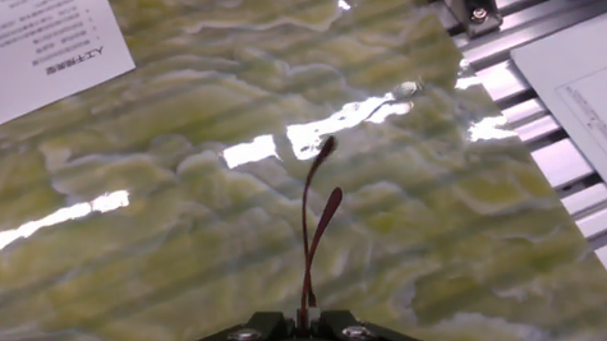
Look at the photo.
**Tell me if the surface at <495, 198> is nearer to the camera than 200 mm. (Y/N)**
N

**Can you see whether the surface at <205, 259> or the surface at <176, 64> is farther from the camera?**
the surface at <176, 64>

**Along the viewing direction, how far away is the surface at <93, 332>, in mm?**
382 mm

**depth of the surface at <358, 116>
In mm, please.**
442 mm

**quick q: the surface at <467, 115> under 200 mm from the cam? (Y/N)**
N

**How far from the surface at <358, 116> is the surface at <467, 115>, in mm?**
82 mm

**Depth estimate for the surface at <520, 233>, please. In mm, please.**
387 mm

